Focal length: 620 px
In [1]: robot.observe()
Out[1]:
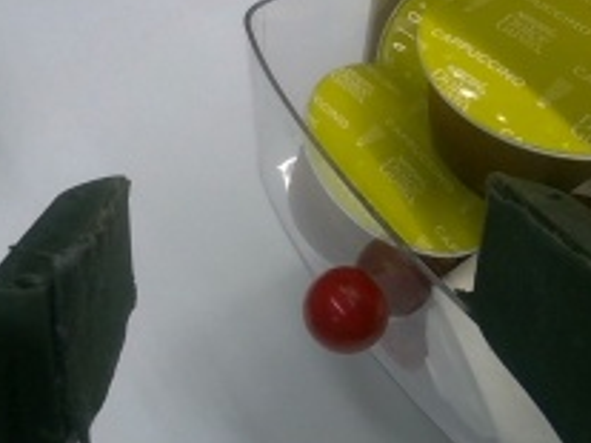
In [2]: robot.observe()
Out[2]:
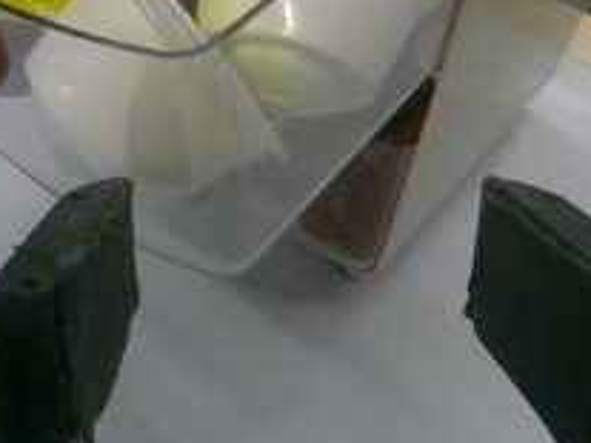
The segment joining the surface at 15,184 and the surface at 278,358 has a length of 13.0 cm.
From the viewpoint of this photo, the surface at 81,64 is 8.0 cm away.
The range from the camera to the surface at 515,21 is 17.8 cm.
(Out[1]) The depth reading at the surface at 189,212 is 29.1 cm.
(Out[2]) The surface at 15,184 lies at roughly 24.7 cm from the camera.
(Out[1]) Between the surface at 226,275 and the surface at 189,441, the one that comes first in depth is the surface at 189,441.
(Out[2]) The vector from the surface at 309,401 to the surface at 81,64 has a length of 15.1 cm.
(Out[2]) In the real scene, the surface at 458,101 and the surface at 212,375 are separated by 11.5 cm, point to point.
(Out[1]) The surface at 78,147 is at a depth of 30.6 cm.
